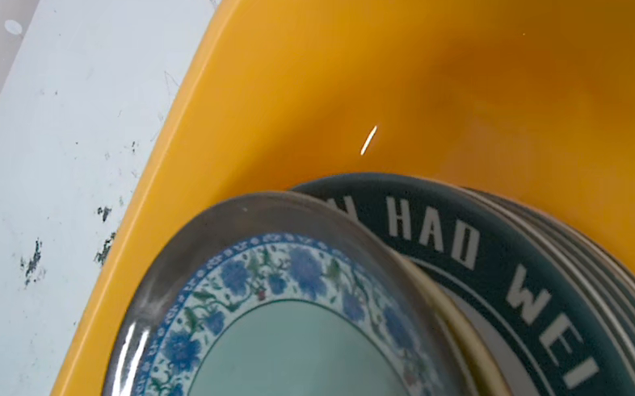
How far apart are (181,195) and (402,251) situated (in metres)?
0.081

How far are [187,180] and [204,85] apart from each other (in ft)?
0.096

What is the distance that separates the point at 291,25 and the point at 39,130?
300 mm

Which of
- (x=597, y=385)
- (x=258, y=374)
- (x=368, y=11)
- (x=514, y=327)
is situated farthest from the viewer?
(x=368, y=11)

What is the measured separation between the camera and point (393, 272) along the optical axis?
10.8cm

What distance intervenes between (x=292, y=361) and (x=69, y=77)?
1.092 ft

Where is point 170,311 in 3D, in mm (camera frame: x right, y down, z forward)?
(-39, 31, 160)

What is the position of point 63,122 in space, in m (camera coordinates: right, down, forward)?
(-0.160, -0.043, 0.402)

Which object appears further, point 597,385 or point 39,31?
point 39,31

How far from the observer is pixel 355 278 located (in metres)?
0.117

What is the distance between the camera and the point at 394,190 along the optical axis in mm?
145

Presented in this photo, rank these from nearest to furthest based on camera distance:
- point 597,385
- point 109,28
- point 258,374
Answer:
point 597,385, point 258,374, point 109,28

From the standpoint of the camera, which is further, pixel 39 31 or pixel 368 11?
pixel 39 31

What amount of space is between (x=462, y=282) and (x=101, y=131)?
29.2 centimetres

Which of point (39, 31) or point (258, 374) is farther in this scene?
point (39, 31)

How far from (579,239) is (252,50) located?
11.2cm

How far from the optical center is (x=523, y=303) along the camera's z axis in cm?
11.8

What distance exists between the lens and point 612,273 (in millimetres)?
121

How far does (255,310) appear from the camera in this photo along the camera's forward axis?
14.3 centimetres

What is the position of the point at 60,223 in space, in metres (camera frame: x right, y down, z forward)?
(-0.156, 0.018, 0.379)

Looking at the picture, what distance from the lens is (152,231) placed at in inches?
7.57

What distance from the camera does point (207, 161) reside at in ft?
0.626

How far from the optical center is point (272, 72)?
0.186 meters
